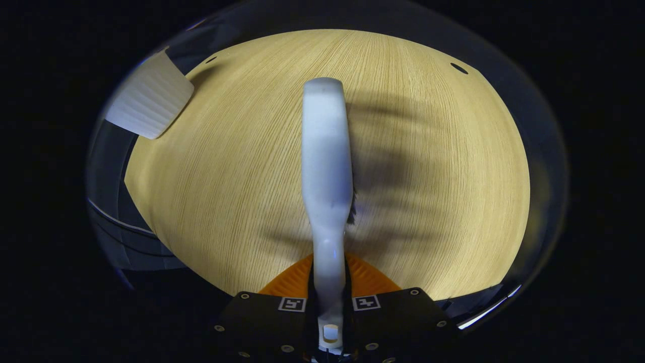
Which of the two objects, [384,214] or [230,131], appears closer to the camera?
[384,214]

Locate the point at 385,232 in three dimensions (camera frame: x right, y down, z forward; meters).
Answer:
(0.055, 0.046, 0.129)

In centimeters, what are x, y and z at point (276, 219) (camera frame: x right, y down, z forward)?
(-4.3, 3.5, 14.3)

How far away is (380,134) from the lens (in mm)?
145

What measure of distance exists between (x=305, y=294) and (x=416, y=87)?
270mm

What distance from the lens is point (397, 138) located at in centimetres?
14.3

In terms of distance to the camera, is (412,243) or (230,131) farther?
(230,131)

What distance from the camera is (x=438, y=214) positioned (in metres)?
0.123

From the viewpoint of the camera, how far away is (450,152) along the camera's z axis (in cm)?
13.1

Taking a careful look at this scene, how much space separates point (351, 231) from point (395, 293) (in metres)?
0.076

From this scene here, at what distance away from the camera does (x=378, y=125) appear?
0.147 m

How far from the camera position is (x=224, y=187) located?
0.507 feet

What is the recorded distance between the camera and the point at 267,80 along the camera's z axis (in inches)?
6.91

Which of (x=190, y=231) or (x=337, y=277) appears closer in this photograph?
(x=337, y=277)

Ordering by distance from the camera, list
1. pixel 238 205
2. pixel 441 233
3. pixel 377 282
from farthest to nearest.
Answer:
pixel 238 205 → pixel 441 233 → pixel 377 282

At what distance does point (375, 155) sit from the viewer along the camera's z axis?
5.62 inches

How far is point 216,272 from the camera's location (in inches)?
5.55

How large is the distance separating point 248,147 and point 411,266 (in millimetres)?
218

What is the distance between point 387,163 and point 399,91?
11.6 cm

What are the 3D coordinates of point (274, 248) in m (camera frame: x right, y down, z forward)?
(-0.046, 0.068, 0.140)

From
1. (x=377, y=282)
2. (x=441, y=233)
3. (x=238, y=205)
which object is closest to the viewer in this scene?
(x=377, y=282)

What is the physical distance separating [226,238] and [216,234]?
0.054 feet

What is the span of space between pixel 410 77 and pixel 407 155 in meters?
0.146
